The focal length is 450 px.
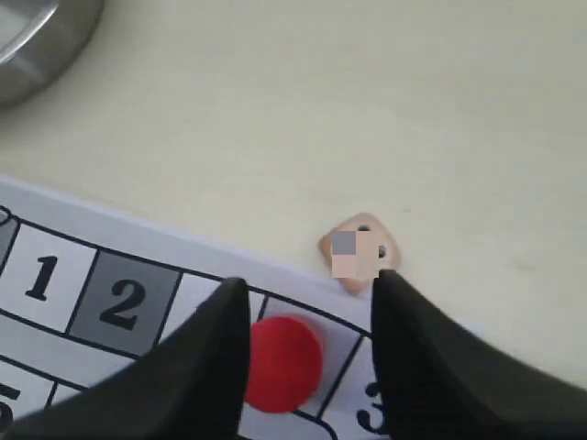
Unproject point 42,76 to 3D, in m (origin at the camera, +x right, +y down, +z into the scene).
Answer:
(-0.134, -0.067, 0.244)

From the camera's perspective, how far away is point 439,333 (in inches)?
3.27

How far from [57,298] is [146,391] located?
0.644 feet

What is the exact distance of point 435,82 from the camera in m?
0.238

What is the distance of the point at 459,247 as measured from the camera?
220 mm

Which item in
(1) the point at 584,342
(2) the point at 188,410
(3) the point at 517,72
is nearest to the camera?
(2) the point at 188,410

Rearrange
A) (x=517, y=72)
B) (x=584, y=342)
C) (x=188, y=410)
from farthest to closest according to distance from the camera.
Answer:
(x=517, y=72)
(x=584, y=342)
(x=188, y=410)

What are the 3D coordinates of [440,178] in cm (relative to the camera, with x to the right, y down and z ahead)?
(7.4, -1.2, 22.7)

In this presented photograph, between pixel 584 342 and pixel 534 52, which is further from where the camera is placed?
pixel 534 52

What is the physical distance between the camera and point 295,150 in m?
0.237

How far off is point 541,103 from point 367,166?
9.3cm

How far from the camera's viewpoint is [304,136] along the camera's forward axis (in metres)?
0.238

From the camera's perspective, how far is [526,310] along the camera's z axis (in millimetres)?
212

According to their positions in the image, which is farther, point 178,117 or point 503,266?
point 178,117

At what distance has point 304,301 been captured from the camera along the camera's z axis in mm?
221

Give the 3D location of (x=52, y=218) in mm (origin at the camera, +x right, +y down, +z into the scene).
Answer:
(-127, 9, 241)

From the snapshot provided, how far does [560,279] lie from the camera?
21.3 centimetres

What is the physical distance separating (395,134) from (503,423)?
19.4cm

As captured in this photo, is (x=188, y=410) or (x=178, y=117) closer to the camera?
(x=188, y=410)

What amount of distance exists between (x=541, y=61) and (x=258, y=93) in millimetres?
148

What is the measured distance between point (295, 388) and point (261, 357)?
16mm

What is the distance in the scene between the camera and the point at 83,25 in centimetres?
24.6

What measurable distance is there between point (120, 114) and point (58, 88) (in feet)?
0.134
